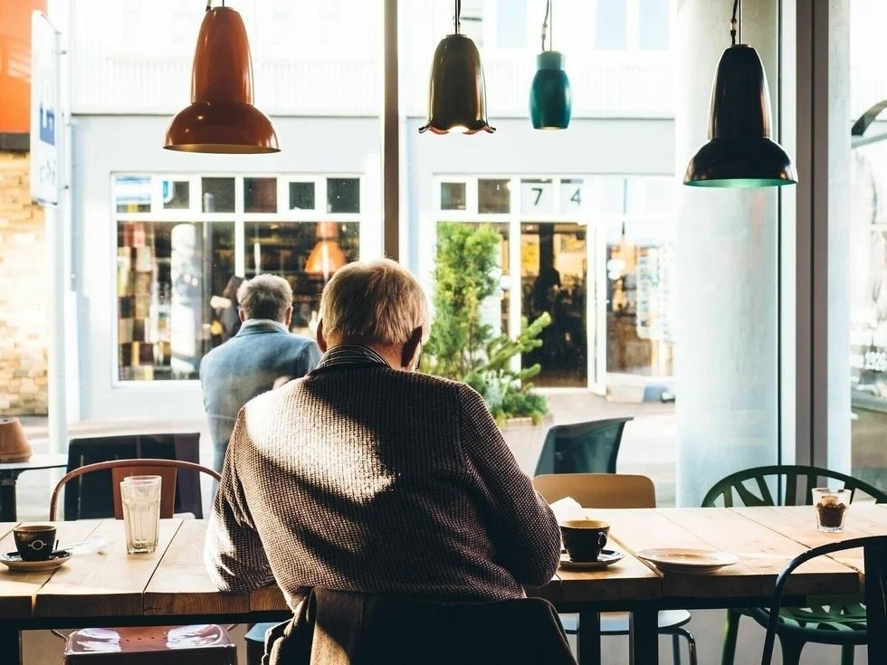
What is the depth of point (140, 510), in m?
2.412
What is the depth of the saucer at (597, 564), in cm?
229.1
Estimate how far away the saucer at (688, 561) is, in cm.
231.2
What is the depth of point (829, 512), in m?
2.730
